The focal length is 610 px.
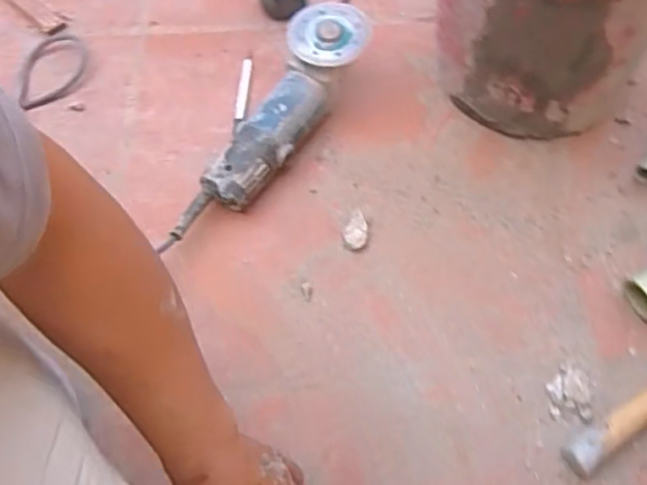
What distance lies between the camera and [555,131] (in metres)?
0.730

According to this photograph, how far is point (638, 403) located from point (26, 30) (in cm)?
88.3

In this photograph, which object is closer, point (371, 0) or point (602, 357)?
point (602, 357)

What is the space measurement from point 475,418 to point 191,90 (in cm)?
53.5

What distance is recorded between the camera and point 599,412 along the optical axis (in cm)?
58.4

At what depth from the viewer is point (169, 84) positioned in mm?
820

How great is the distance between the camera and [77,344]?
1.247 feet

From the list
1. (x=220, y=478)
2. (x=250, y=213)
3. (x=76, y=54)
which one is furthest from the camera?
(x=76, y=54)

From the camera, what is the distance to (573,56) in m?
0.608

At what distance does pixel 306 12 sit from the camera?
0.749m

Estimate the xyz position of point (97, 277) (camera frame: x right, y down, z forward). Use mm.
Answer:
(-130, 20, 372)

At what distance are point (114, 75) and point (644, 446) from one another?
29.65 inches

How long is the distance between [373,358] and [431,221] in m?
0.176

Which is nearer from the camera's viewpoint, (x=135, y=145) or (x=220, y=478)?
(x=220, y=478)

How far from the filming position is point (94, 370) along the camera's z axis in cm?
38.9

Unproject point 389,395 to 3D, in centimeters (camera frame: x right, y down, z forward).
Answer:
(6.6, 15.2, 61.3)

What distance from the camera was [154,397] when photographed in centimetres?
39.8

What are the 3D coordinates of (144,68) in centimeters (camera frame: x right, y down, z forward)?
(-23.3, -22.9, 82.8)

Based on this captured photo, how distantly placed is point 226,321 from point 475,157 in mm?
354

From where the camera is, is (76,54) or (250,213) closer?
(250,213)

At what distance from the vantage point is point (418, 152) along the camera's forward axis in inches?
29.56

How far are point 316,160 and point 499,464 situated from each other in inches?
15.49

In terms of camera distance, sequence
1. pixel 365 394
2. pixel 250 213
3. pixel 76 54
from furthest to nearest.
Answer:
1. pixel 76 54
2. pixel 250 213
3. pixel 365 394
